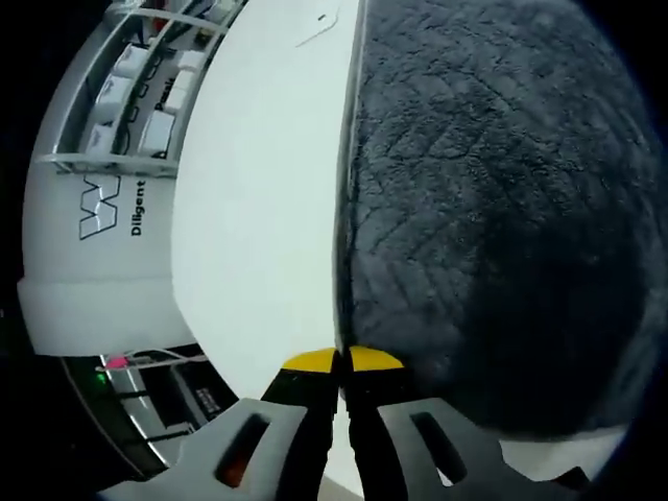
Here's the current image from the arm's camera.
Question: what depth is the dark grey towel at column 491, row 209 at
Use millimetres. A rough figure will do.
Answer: 78 millimeters

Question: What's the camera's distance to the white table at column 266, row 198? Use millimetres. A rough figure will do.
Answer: 180 millimeters

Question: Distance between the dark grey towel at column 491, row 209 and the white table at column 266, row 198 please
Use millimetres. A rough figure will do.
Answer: 165 millimeters

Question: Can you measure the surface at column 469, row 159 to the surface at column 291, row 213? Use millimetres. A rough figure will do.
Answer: 121 millimeters

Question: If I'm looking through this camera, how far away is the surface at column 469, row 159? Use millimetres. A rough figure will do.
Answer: 82 millimeters

